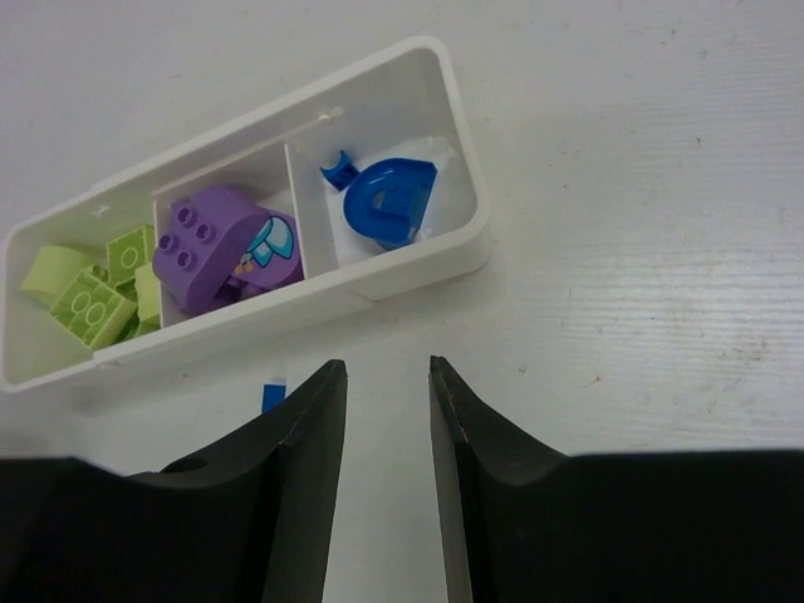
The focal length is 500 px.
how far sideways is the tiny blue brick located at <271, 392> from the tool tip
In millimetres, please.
Left by 65 mm.

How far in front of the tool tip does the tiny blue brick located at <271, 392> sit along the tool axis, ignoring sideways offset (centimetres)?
Roughly 5.3 cm.

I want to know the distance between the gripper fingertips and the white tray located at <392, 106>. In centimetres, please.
Roughly 14.7 cm.

